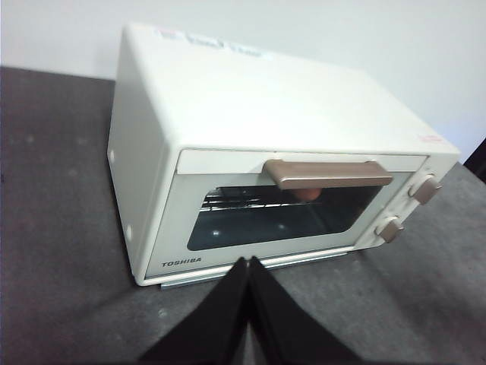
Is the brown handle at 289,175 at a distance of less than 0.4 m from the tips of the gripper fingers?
Yes
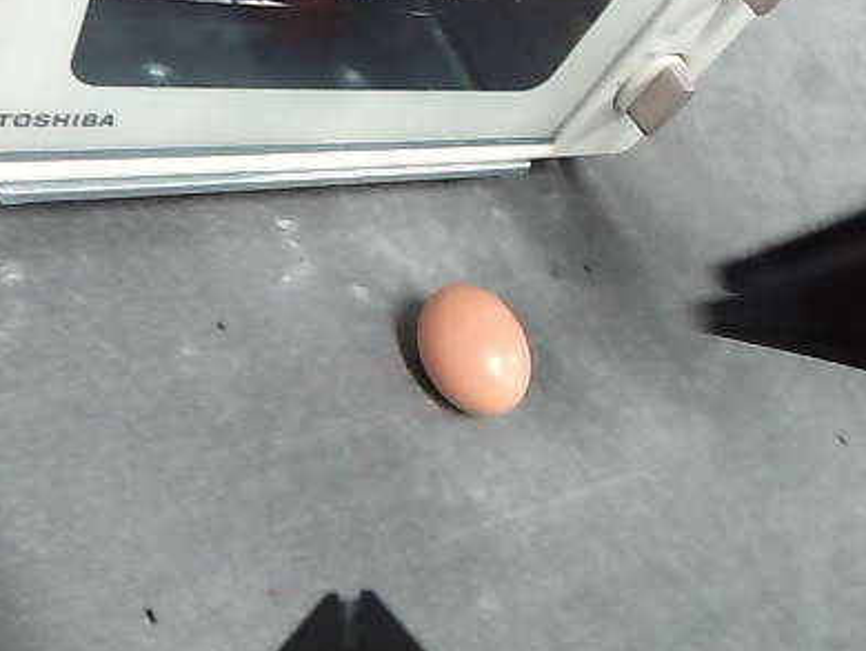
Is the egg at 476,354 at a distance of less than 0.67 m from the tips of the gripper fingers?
Yes
